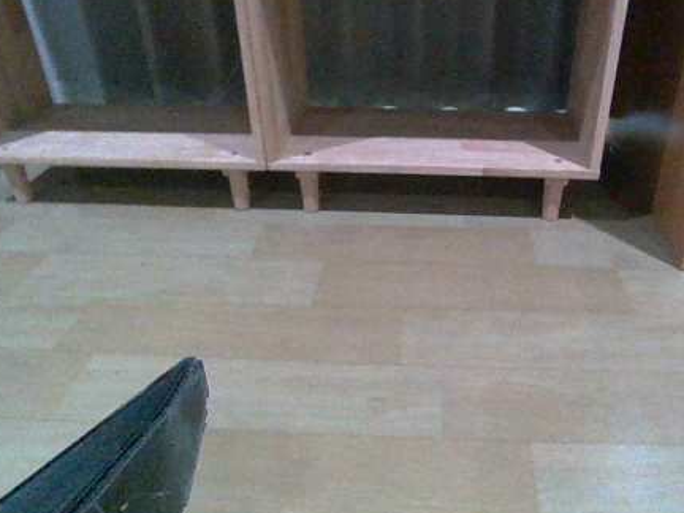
Quick one: depth of point x=653, y=266?
1: 65.9 cm
2: 100.0 cm
Answer:
2: 100.0 cm
Please verify whether the lens is less than 60 cm from point x=447, y=382.
1: Yes
2: No
Answer:
2: No
Which one's further back, point x=637, y=407 or point x=507, y=277?
1: point x=637, y=407
2: point x=507, y=277
Answer:
2: point x=507, y=277
Calculate the distance from point x=604, y=273 to point x=160, y=349.
1: 128.9 cm
2: 69.3 cm
Answer:
2: 69.3 cm
At what distance from the camera does point x=255, y=379 appear?
1: 86.1 cm
2: 121.5 cm
Answer:
1: 86.1 cm
So how far away from us is point x=604, y=273 in this picture?
1: 172.9 cm
2: 99.3 cm
3: 57.0 cm
Answer:
2: 99.3 cm
In this picture, how far from the camera is point x=160, y=349?
1: 49.9 cm
2: 92.5 cm
3: 317.1 cm
4: 171.2 cm
Answer:
2: 92.5 cm
